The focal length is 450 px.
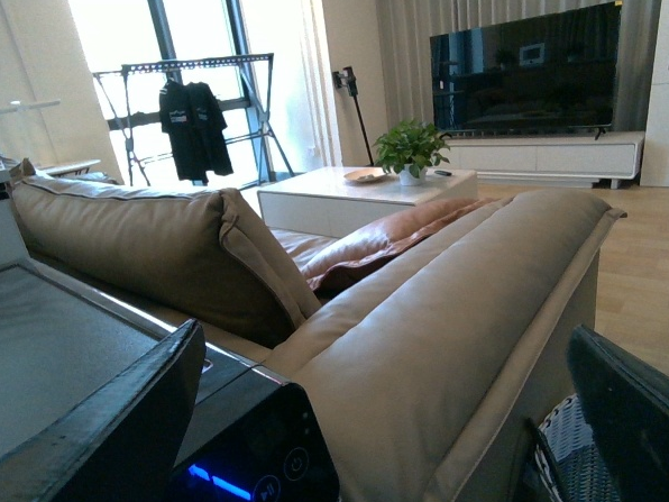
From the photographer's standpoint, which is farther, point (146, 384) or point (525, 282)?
point (525, 282)

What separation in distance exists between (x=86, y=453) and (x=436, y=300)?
577mm

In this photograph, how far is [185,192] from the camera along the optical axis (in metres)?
0.69

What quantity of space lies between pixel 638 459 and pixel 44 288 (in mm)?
564

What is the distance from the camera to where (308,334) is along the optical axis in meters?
0.61

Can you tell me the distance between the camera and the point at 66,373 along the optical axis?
32.7 cm

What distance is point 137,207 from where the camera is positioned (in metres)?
0.73

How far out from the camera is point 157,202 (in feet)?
2.31

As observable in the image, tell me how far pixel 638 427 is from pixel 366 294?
62.2 centimetres

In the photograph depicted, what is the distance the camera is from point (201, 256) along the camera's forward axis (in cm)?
63.5

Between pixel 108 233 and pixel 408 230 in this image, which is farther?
pixel 408 230

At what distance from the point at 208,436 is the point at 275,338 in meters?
0.46

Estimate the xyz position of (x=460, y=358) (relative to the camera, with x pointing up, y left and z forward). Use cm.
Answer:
(-12.8, -15.0, 53.0)

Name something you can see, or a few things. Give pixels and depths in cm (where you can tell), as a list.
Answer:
- dark shirt [193, 124]
- tan leather sofa [429, 326]: 55.8 cm
- woven basket [575, 450]
- TV [531, 69]
- white coffee table [362, 195]

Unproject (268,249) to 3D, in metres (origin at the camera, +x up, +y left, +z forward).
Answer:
(0.002, 0.100, 0.686)

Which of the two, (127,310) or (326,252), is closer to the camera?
(127,310)

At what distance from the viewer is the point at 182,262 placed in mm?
648

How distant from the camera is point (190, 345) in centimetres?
9.1
